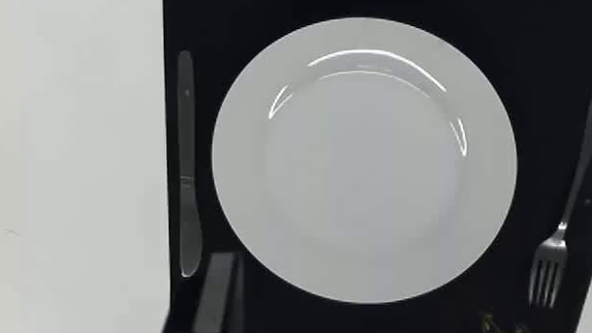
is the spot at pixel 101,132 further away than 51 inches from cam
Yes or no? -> no
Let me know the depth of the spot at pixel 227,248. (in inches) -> 23.6 inches
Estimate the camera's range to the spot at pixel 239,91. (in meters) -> 0.520 meters
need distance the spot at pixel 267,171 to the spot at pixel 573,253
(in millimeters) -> 257 millimeters
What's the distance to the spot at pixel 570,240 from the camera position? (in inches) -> 21.1 inches
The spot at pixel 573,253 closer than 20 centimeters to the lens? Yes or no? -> no
